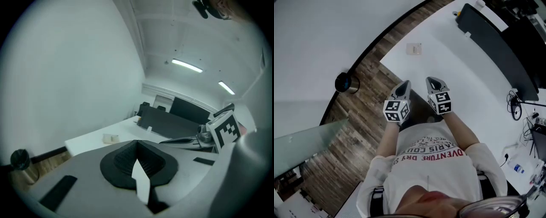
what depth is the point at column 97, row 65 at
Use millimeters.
809 millimeters
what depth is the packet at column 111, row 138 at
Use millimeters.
341 millimeters
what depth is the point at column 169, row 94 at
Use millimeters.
3189 millimeters
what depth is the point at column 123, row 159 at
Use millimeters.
68 millimeters
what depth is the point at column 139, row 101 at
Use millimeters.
3788 millimeters
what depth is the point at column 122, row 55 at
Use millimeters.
1210 millimeters
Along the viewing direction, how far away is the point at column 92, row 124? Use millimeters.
1095 millimeters
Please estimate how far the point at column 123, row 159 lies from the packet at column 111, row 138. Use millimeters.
321 millimeters
